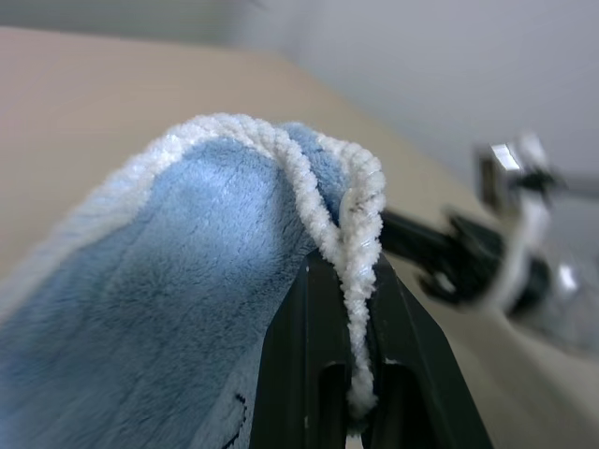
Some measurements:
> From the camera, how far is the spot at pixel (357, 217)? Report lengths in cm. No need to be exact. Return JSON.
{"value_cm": 8}
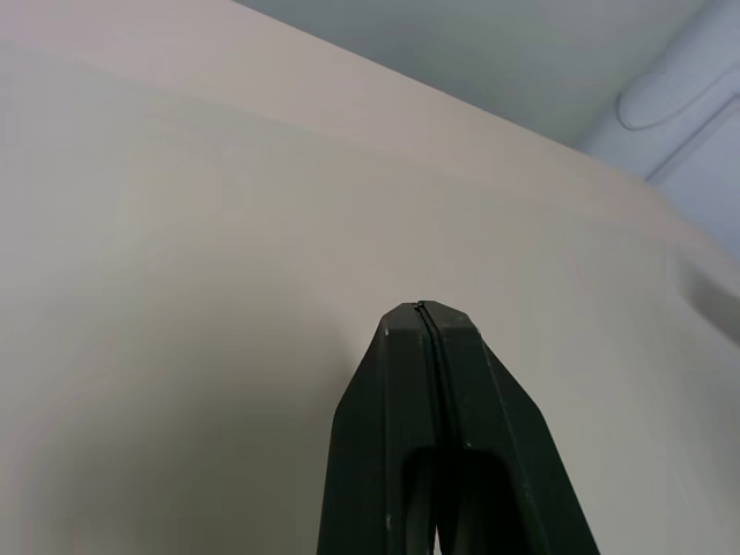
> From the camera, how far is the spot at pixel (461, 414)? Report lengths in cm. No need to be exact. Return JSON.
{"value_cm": 6}
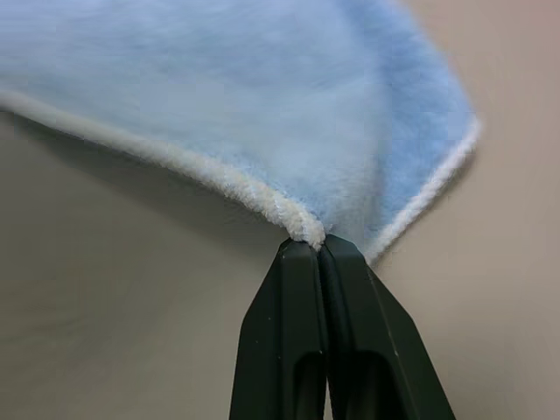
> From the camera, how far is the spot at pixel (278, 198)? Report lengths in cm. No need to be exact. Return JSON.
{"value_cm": 9}
